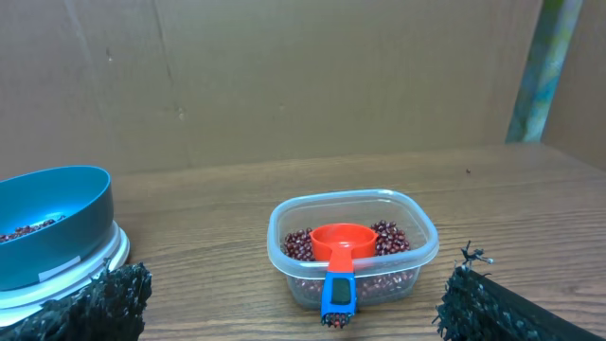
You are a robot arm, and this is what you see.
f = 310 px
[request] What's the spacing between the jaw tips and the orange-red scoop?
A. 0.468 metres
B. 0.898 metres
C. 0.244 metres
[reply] C. 0.244 metres
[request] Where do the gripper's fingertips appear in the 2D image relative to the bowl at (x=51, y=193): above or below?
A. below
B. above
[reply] A. below
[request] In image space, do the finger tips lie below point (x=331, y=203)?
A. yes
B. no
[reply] A. yes
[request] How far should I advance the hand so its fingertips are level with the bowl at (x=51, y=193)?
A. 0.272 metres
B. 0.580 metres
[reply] A. 0.272 metres
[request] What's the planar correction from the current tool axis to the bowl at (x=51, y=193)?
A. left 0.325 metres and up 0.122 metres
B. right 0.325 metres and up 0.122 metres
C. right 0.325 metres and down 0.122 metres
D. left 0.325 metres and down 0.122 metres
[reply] D. left 0.325 metres and down 0.122 metres
